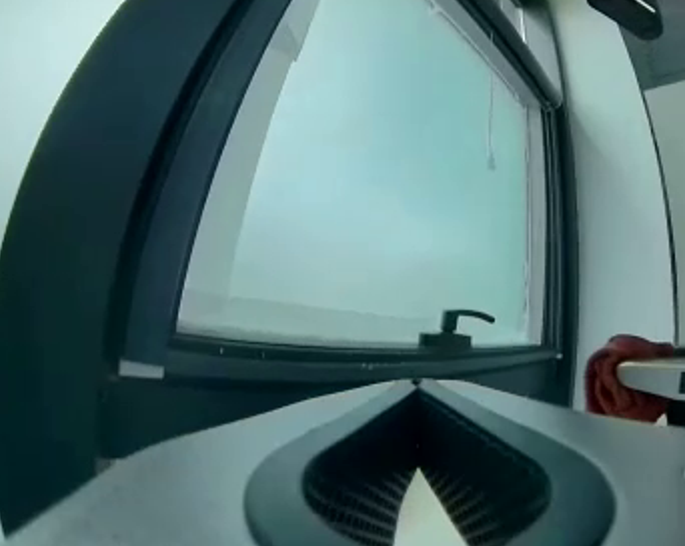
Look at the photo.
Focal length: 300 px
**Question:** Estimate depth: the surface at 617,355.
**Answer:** 20.9 centimetres from the camera.

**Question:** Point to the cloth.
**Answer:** 607,383

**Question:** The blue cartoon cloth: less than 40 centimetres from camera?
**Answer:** I don't see a blue cartoon cloth.

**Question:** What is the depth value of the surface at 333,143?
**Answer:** About 38.2 centimetres from the camera.

